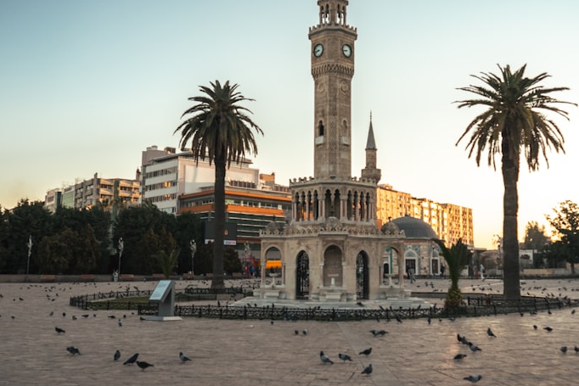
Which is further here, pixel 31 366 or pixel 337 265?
pixel 337 265

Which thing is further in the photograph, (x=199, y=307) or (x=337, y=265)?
(x=337, y=265)

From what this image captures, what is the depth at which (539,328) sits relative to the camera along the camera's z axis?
918 inches

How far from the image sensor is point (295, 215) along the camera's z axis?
40559 millimetres

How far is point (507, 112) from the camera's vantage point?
33762mm

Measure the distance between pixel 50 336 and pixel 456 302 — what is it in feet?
57.7

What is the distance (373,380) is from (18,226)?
225 feet

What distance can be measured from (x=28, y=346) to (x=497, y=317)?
19667mm

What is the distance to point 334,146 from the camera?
39.4 m

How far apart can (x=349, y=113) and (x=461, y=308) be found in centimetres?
1575

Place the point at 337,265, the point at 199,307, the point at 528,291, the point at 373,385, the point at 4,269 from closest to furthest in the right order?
the point at 373,385, the point at 199,307, the point at 337,265, the point at 528,291, the point at 4,269

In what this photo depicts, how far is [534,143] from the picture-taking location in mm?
34643

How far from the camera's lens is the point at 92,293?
49259 mm

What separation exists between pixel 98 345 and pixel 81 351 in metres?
1.27

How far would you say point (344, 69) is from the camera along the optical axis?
1589 inches

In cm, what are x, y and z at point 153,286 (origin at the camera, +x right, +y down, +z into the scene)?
(-1361, 932, 6441)

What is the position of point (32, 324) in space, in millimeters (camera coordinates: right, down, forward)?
(-10060, 5142, 25578)

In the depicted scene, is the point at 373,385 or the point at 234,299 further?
the point at 234,299

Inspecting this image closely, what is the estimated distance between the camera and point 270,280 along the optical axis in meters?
41.1

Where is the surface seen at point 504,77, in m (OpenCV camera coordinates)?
(12.16, -6.52, 34.40)

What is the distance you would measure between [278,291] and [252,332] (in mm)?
16000

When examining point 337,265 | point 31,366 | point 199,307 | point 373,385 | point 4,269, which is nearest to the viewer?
point 373,385

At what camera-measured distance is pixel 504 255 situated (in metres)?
35.8
